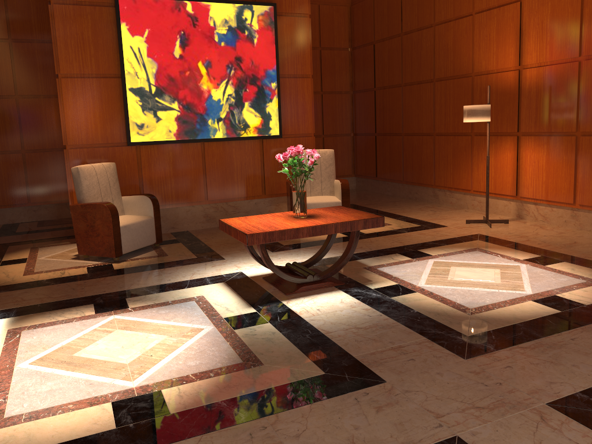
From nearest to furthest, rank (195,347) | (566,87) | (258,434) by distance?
(258,434) → (195,347) → (566,87)

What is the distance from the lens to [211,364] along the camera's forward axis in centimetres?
283

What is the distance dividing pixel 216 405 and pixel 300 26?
18.3ft

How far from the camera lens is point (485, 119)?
586 cm

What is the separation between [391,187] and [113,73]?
199 inches

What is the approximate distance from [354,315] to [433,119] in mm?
5061

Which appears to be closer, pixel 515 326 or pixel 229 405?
pixel 229 405

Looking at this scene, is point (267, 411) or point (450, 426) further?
point (267, 411)

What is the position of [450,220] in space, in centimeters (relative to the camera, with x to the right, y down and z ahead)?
(198, 24, 657)

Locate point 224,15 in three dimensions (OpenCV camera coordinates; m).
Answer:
(-0.89, -2.32, 6.39)

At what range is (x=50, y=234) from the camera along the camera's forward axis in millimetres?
6750

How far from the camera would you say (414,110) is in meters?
8.15

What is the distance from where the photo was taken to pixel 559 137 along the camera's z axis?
5.82 metres

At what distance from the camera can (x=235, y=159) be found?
6.74 meters

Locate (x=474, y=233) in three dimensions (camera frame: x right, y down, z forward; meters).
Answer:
(2.02, 0.36, 5.79)

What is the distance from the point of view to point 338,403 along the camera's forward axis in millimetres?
2376

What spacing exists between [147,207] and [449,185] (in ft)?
14.3

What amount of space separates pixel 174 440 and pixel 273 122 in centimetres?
512

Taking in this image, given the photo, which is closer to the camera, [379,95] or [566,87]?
[566,87]

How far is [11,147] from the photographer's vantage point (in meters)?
7.57

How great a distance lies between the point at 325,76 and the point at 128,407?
796cm

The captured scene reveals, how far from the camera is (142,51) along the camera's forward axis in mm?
6045

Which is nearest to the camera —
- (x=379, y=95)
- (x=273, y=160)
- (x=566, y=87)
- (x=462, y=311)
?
(x=462, y=311)
